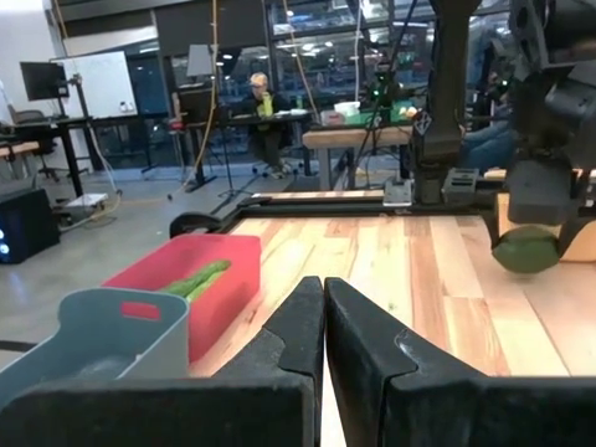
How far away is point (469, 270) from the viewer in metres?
0.516

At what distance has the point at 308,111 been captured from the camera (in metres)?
3.589

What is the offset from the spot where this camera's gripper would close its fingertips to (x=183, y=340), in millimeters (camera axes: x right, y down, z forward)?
(-98, 73, 207)

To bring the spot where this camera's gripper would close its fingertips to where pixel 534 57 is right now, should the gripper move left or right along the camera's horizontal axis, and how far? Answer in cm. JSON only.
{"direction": "right", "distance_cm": 19.3}

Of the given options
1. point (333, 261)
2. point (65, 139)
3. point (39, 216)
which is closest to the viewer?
point (333, 261)

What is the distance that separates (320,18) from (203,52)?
1162 millimetres

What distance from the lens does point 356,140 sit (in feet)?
7.118

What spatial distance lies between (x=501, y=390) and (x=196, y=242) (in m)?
0.527

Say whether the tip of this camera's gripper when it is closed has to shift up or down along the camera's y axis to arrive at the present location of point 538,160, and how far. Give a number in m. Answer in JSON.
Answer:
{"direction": "up", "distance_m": 0.079}

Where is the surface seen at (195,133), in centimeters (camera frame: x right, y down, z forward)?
(-103.0, -90.1, 400.4)

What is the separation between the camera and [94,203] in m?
3.803

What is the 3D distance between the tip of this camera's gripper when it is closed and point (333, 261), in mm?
474

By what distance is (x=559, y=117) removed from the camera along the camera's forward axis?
33.0cm

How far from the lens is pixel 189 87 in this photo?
3.559 meters

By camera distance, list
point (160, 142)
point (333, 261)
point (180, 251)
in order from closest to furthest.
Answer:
point (180, 251) < point (333, 261) < point (160, 142)

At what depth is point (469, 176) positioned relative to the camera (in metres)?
0.463

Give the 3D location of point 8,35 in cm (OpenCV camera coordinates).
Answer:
(-290.7, -188.5, 391.0)

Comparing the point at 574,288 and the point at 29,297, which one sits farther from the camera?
the point at 29,297

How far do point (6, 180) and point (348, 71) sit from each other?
319.1 cm

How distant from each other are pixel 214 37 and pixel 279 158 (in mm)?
1222

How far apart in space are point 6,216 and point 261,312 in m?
3.087

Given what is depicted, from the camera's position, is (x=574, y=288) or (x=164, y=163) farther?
(x=164, y=163)

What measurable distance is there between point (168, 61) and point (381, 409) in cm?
431.1

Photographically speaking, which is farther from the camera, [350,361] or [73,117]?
[73,117]

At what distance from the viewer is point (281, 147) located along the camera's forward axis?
3898 millimetres

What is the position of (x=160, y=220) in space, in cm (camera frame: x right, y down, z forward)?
(-124.7, -2.8, 360.4)

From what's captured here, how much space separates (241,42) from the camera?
3.720m
